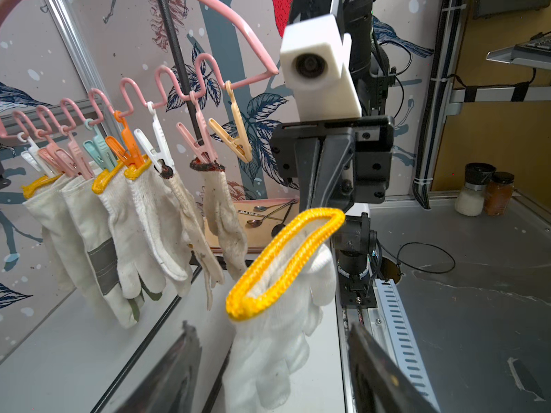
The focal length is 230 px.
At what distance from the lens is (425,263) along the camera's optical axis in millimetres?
558

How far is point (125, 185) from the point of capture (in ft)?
0.956

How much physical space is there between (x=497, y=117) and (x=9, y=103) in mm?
1290

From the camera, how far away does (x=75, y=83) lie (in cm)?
70.7

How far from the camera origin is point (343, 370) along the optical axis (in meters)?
0.399

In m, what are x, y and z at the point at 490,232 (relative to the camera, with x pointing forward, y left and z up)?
(0.609, -0.552, -0.062)

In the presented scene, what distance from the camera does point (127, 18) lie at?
0.641 meters

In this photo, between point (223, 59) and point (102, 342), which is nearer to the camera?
point (102, 342)

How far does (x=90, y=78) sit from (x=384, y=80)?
2.893 feet

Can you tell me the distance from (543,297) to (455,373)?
0.256m

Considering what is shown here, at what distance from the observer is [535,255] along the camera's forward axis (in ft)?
1.760

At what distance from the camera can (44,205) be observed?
0.923ft

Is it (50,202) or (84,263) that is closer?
(50,202)

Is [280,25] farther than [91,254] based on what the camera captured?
Yes

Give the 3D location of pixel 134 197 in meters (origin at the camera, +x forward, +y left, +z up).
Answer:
(0.282, 0.174, 0.010)

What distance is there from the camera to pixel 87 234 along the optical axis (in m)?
0.295

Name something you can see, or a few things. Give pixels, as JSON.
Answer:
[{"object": "cream peg", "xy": [232, 139]}]

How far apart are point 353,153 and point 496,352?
451mm
